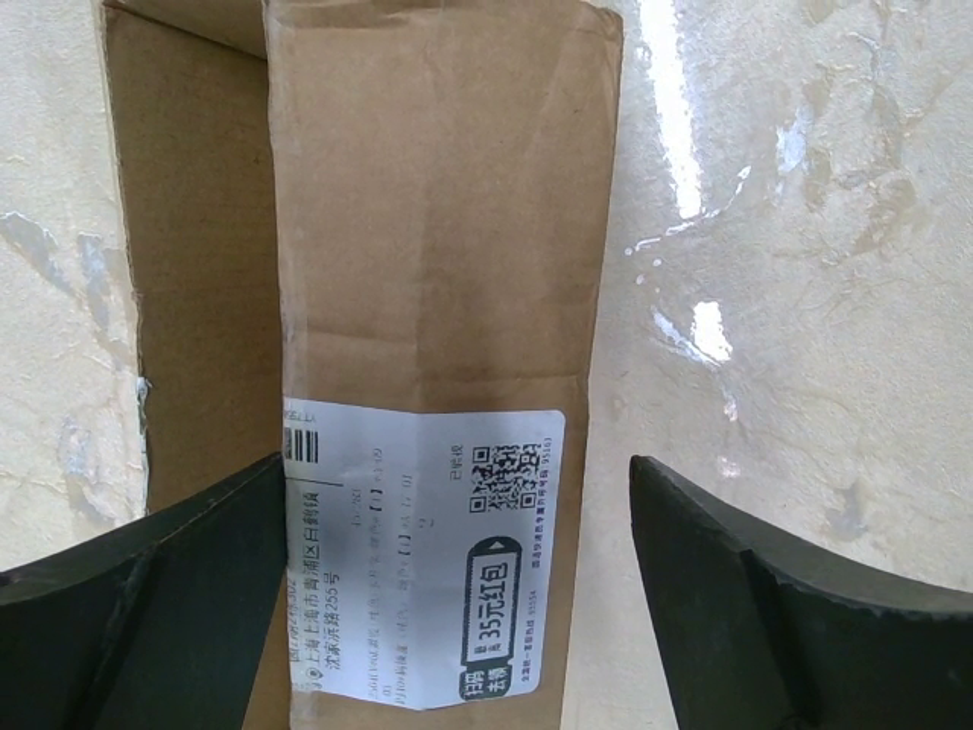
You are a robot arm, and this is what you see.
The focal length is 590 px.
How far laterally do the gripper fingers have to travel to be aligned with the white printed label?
Left: 0.9 centimeters
